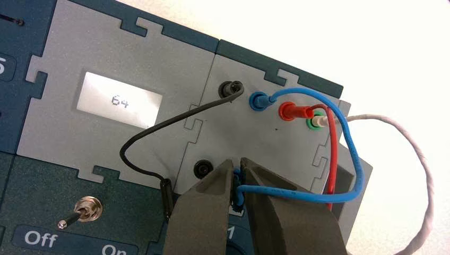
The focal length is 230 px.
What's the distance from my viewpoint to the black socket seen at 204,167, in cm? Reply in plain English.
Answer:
In this image, the depth of the black socket seen at 204,167 is roughly 15.8 centimeters.
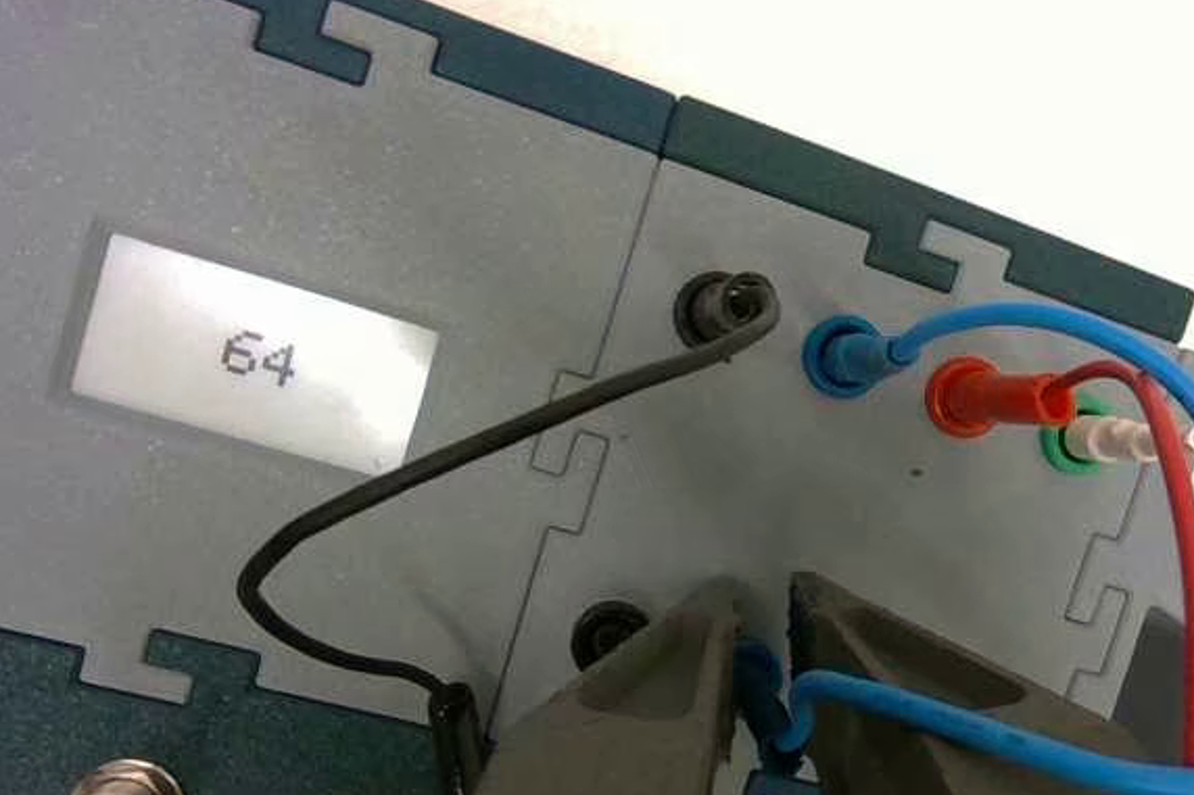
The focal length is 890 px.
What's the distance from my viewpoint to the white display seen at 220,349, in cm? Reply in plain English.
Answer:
In this image, the depth of the white display seen at 220,349 is roughly 13.6 centimeters.
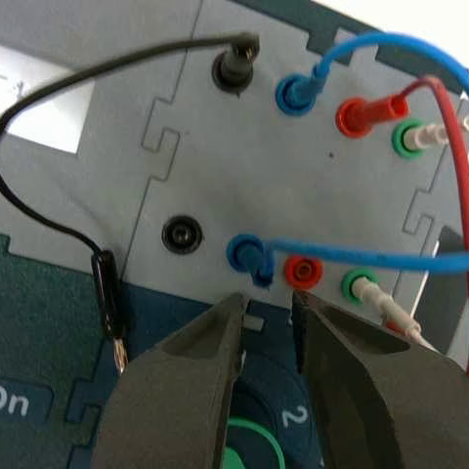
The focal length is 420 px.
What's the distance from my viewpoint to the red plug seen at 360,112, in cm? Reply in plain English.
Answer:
In this image, the depth of the red plug seen at 360,112 is roughly 13.8 centimeters.
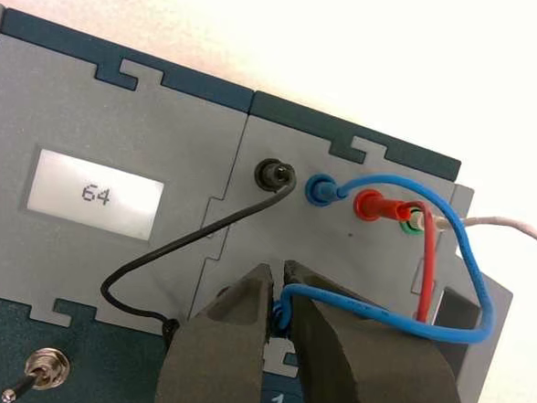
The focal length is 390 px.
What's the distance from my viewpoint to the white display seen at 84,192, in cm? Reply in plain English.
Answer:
In this image, the depth of the white display seen at 84,192 is roughly 15.7 centimeters.
